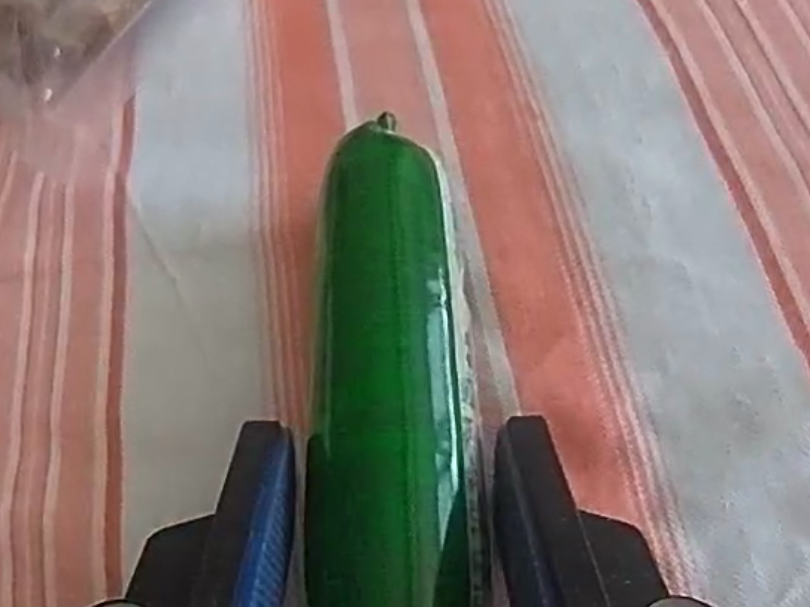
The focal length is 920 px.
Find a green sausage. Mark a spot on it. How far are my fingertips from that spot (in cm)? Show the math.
Where the fingertips would meet: pixel (389, 464), depth ≈ 12.9 cm
Green sausage: pixel (390, 467), depth ≈ 10.6 cm
Forward = object depth - fingertip depth = 10.6 - 12.9 = -2.3 cm
Right of the fingertips ≈ 0.0 cm
Down from the fingertips ≈ -0.6 cm
Distance = √(forward² + right² + down²) = √((-2.3)² + 0.0² + (-0.6)²) = 2.4 cm
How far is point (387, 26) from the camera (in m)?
0.191
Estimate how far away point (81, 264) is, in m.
0.168
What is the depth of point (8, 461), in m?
0.144
